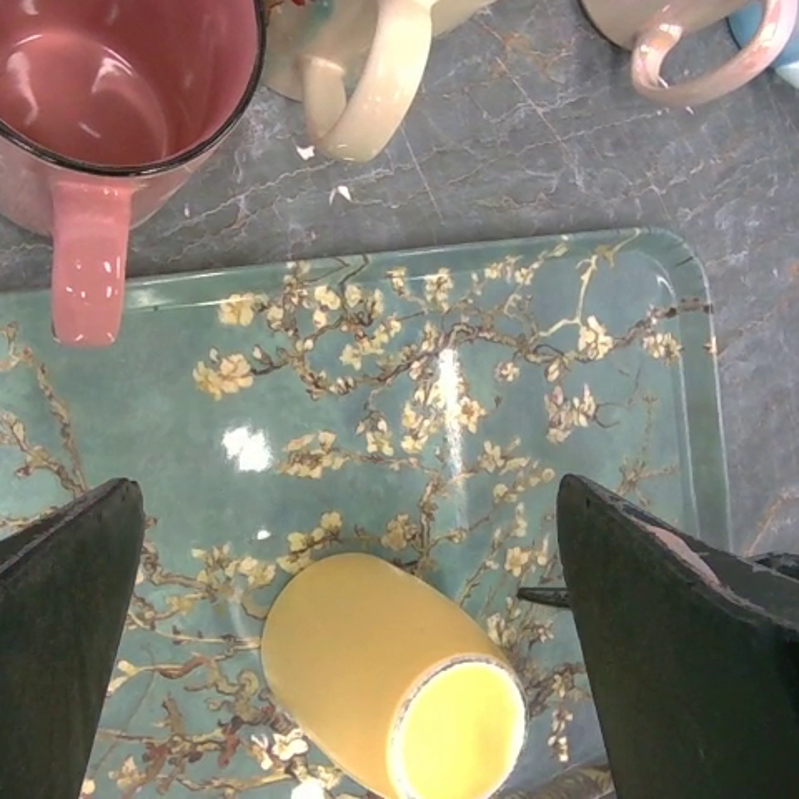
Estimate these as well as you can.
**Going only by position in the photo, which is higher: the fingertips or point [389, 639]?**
In the photo, the fingertips appear higher than point [389, 639].

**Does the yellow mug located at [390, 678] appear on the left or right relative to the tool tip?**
My answer: right.

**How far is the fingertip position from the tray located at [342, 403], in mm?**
Approximately 186 millimetres.

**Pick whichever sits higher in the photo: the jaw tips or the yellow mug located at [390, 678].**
The jaw tips are higher in the photo.

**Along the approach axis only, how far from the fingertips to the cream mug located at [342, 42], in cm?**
18.6 centimetres from the fingertips.

